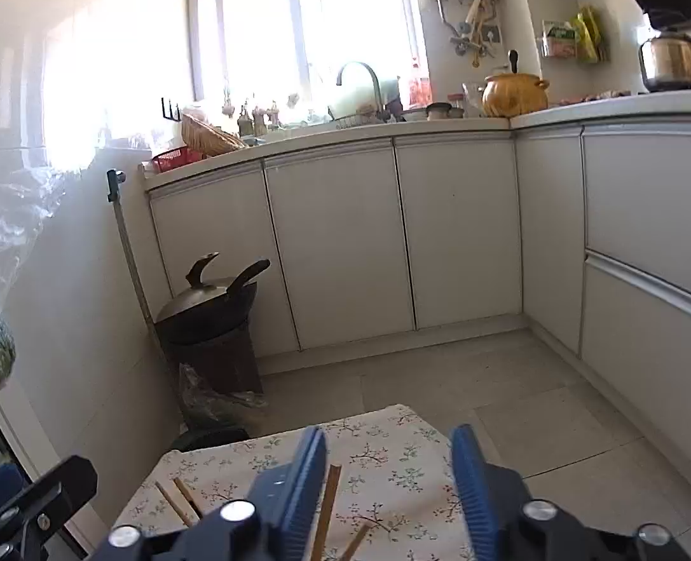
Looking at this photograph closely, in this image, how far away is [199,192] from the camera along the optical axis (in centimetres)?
118.0

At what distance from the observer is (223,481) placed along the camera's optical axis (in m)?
0.51

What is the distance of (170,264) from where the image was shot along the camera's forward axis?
4.050 ft

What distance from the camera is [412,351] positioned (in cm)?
137.0

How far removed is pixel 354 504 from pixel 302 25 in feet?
6.39

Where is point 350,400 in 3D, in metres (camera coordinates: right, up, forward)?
(0.012, -0.363, 1.151)

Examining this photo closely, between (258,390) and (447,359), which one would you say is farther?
(447,359)

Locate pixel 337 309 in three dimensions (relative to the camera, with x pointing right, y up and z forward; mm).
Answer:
(-28, -95, 1310)

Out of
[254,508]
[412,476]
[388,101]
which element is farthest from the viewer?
[388,101]

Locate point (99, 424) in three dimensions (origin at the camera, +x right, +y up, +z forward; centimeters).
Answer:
(-56.5, -29.3, 71.0)

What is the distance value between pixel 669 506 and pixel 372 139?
1252mm

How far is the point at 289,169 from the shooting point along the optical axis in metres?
1.18

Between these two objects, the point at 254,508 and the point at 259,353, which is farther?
the point at 259,353

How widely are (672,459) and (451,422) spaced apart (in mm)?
592

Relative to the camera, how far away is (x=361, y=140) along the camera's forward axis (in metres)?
1.16

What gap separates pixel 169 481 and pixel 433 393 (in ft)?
2.64

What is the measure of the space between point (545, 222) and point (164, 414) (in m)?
1.27

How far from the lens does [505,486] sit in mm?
77

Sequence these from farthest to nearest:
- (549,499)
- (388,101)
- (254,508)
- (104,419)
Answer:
(388,101), (104,419), (549,499), (254,508)

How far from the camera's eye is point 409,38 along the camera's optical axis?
1.59 meters

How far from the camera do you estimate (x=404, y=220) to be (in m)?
1.24

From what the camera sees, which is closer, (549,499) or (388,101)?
(549,499)

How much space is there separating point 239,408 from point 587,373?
3.301ft
